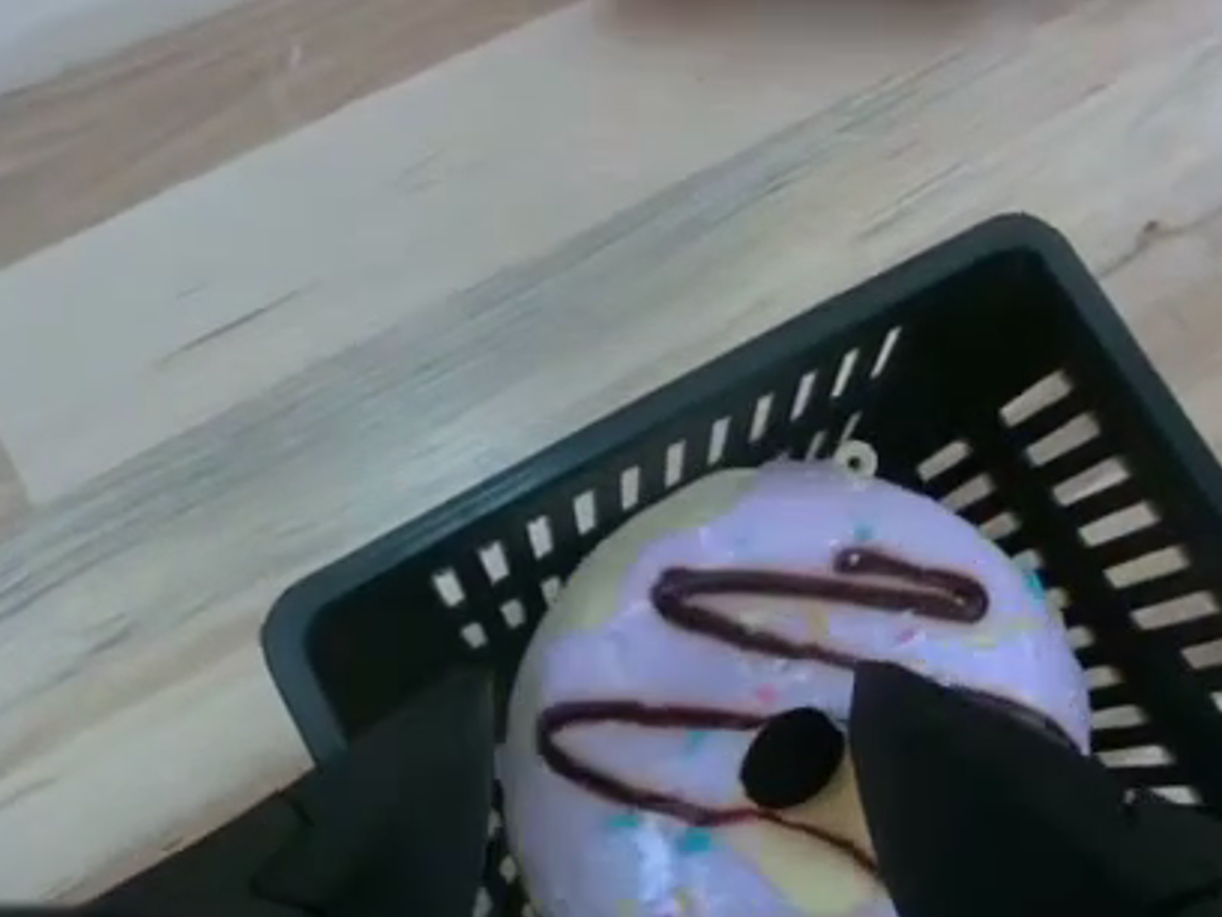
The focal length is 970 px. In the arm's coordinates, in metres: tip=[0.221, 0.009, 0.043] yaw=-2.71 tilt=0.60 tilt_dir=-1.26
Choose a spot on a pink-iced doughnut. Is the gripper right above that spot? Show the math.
Pink-iced doughnut: at (786, 750)
Going straight down, the gripper lands at: (671, 712)
Offset right in the picture ≈ 0.014 m
Offset up in the picture ≈ -0.004 m
Picture right, in the arm's axes = (cos(yaw), sin(yaw)) = (cos(-2.71), sin(-2.71)) = (-0.908, -0.418)
Picture up, in the arm's axes = (-sin(yaw), cos(yaw)) = (0.418, -0.908)
Move = offset right · picture right + offset up · picture up = 0.014 · (-0.908, -0.418) + (-0.004) · (0.418, -0.908) = (-0.014, -0.002) m
Target = tip + move = (0.221, 0.009) + (-0.014, -0.002) = (0.207, 0.007) m
Distance to move = √((-0.014)² + (-0.002)²) = 0.014 m
Lined up (within 0.02 m)? 0.014 < 0.02, so yes
